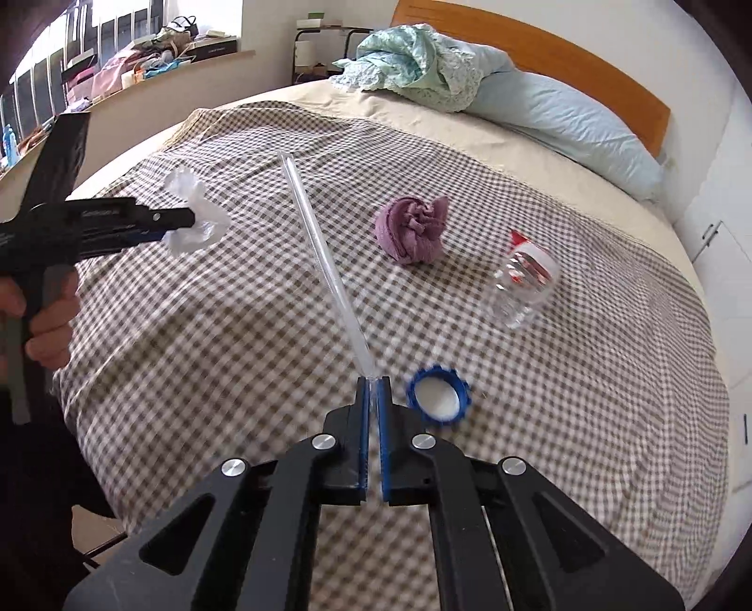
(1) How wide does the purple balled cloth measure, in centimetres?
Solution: 7.6cm
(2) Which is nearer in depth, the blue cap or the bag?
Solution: the bag
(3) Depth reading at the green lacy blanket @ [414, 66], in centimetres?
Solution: 69.7cm
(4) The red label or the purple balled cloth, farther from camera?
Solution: the purple balled cloth
